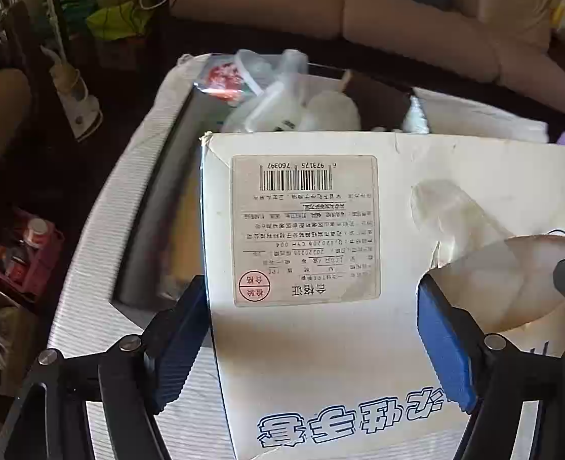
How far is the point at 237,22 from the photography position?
2.834 ft

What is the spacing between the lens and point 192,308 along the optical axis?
3.64 inches

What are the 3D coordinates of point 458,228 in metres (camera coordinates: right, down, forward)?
(0.064, 0.001, 0.102)

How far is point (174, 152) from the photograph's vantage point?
29.0 centimetres

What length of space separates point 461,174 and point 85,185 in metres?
1.03

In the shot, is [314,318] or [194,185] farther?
[194,185]

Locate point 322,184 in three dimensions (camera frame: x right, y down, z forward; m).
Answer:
(0.013, -0.014, 0.099)

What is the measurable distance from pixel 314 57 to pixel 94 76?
3.304 feet

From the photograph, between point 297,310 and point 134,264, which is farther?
point 134,264

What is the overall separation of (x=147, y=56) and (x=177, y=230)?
1175mm

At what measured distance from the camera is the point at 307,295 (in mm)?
100

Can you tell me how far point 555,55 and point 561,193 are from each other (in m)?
1.82

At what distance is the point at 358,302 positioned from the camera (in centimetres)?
10.2

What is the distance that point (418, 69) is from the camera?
3.017ft

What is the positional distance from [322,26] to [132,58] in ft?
2.67

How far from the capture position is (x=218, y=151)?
0.314 feet

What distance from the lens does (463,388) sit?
6.0 cm

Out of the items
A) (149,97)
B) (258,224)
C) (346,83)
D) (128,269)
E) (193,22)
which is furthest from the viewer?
(149,97)

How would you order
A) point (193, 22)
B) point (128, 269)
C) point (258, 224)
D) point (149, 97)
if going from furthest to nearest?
1. point (149, 97)
2. point (193, 22)
3. point (128, 269)
4. point (258, 224)

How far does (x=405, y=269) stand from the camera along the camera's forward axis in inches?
4.01

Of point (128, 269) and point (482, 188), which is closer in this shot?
point (482, 188)

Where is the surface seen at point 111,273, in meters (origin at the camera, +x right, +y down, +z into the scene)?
(-0.198, 0.054, 0.321)

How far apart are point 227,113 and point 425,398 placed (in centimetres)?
32.5
